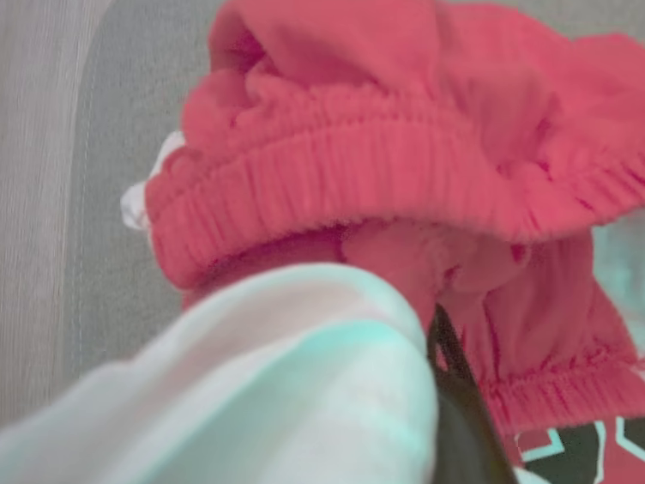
In three-dimensional space, how far apart are the point at column 46, row 90 and the point at column 102, row 45? [m] Roughly is fine. Just the number. 0.49
Tell me the distance from the camera to the point at column 46, row 90. [m] Roughly is fine. Just the number. 0.72
Depth to the point at column 102, row 45, please. [m] Roughly is fine. Just the number. 0.31
